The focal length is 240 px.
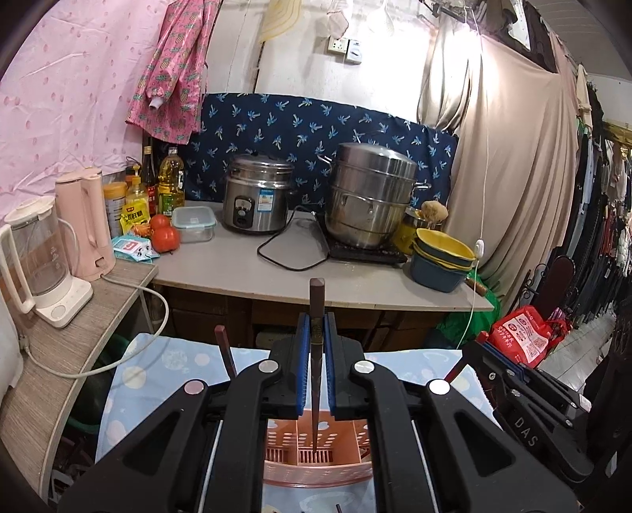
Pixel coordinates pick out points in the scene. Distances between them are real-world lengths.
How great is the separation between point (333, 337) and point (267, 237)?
2.519 feet

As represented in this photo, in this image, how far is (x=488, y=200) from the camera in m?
0.923

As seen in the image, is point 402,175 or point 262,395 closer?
point 262,395

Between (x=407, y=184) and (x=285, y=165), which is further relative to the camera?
(x=285, y=165)

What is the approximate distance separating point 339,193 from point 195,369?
2.037ft

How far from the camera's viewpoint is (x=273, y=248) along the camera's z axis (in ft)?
2.532

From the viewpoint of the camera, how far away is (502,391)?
3.60 inches

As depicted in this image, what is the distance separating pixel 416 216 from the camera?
91.0cm

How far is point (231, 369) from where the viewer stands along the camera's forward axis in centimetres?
17.8

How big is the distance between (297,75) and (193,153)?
59.5 centimetres

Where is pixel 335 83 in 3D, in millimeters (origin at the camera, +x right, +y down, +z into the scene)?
(87, -806, 927)

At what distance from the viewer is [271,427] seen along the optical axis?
0.746 ft

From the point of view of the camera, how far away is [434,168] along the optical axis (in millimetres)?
963

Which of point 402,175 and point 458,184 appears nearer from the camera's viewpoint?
point 402,175

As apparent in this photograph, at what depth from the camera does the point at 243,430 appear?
0.047 meters

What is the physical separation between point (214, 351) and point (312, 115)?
3.032 feet

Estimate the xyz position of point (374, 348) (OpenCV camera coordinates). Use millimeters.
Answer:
(229, 367, 899)
